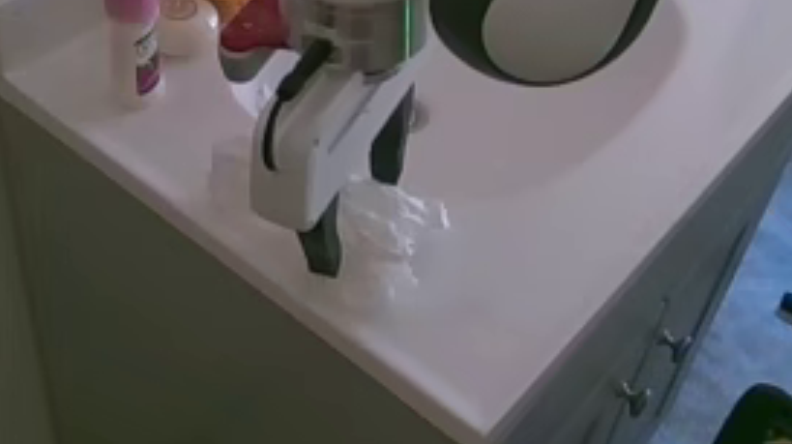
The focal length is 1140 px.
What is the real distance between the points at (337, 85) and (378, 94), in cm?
6.3
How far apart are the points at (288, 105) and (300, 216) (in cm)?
6.9
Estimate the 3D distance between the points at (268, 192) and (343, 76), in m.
0.076
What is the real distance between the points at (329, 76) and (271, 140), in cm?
5.5
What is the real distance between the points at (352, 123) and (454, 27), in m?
0.151
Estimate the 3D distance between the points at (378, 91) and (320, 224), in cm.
9.1
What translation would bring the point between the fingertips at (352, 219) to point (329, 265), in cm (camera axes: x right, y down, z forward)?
-1.2, 2.6, -4.1
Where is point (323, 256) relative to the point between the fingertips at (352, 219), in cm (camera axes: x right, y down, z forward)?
-1.5, 2.0, -4.7
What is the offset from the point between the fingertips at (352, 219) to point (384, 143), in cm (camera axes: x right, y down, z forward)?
2.2, -5.2, -0.1
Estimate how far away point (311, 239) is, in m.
0.719
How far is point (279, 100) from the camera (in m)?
0.590
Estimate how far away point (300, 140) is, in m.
0.602
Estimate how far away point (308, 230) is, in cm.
71.2
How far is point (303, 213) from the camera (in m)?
0.629
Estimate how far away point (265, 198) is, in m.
0.631
